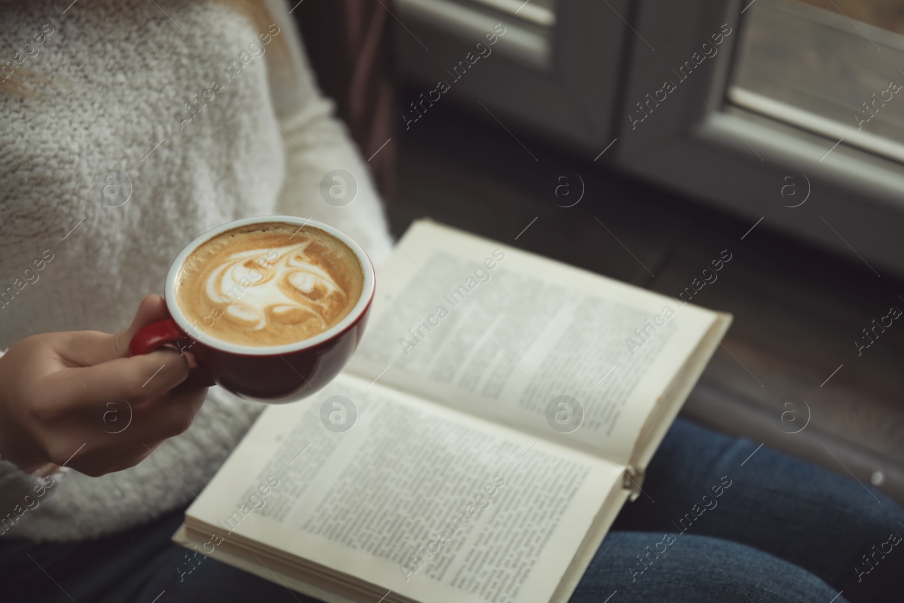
| the red ceramic cup width estimate | 88 mm |
| the red ceramic cup range from camera | 572 mm |
